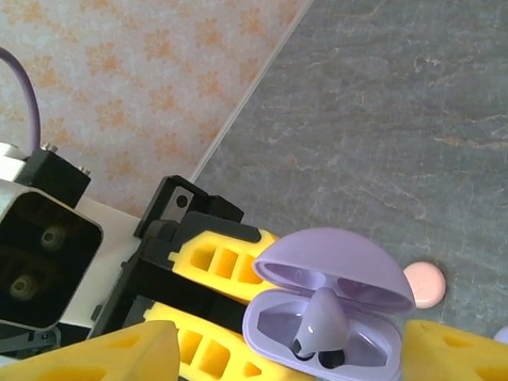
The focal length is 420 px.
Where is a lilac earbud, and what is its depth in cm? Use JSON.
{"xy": [322, 331], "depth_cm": 12.6}
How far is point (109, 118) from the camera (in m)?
0.70
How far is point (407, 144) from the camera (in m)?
0.54
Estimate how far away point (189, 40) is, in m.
0.74
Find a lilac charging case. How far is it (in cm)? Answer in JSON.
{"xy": [316, 258], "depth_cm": 12.3}
